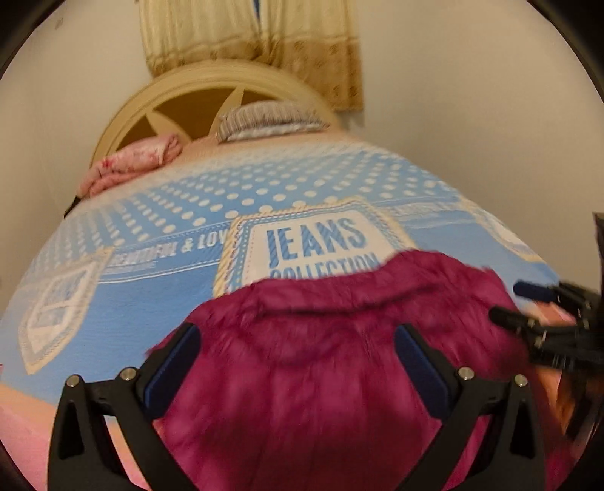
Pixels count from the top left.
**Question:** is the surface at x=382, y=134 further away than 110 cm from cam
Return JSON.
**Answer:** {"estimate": true}

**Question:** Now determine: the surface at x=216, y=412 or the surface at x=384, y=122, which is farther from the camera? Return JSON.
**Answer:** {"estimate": "surface at x=384, y=122"}

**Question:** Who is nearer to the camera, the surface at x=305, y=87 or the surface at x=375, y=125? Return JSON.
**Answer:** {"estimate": "surface at x=305, y=87"}

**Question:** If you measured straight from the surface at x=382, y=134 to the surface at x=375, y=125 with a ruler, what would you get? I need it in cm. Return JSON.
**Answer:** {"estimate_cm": 10.2}

